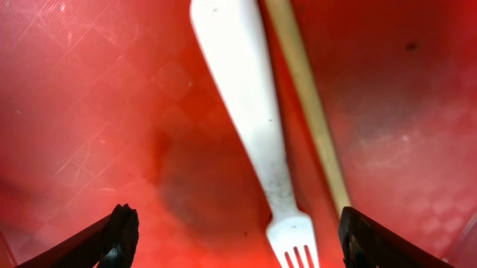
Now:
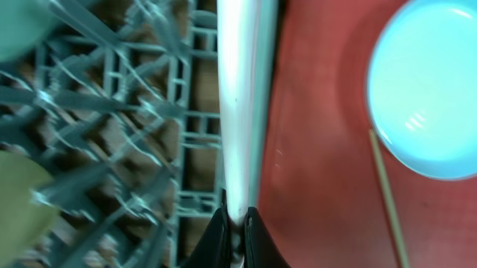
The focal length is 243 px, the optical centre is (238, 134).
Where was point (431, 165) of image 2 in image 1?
out of view
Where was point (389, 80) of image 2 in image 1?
out of view
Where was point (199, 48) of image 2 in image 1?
out of view
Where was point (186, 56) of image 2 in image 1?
out of view
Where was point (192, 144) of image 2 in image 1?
out of view
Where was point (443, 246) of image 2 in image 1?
[427, 149]
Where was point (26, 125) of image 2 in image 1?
out of view
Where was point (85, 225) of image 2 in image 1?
out of view
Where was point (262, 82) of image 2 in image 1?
out of view
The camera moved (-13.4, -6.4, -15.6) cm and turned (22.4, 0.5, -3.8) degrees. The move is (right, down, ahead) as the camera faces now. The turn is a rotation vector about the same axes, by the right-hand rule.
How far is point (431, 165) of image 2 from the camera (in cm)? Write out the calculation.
In image 1: out of view, so can't triangulate
Depth by eye: about 24.7 cm
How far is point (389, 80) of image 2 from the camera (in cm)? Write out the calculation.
In image 1: out of view, so can't triangulate
Depth by eye: about 24.1 cm
